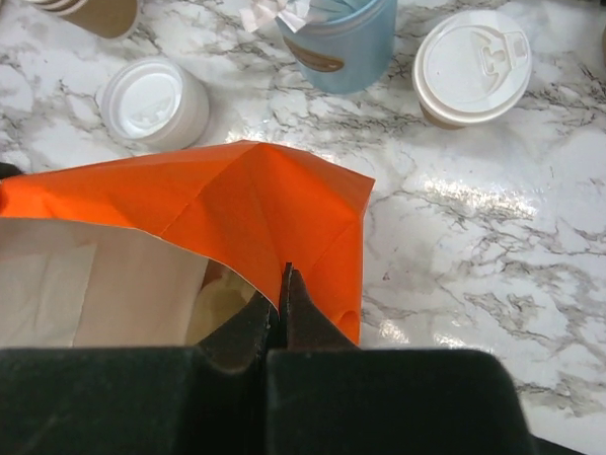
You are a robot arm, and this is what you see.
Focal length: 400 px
Out of the spot at pixel <382, 248> and the spot at pixel <423, 72>, which is closer in?
=> The spot at pixel <423, 72>
Is the spot at pixel <475, 51> more remote from the camera than the spot at pixel <49, 1>?
=> No
How far do you reckon the spot at pixel <475, 51> is from the spot at pixel <423, 72> in cm?
=> 4.2 cm
which of the spot at pixel <61, 152> and the spot at pixel <468, 65> does the camera see from farther away
=> The spot at pixel <61, 152>
the depth at the spot at pixel <435, 344> in cm?
=> 41.2 cm
In three-dimensional space, how far apart are the spot at pixel <435, 344> and the spot at pixel <61, 152> in cm?
=> 49.2 cm
So how far is the spot at pixel <382, 248> from the spot at pixel <49, 1> in cm?
=> 39.5 cm
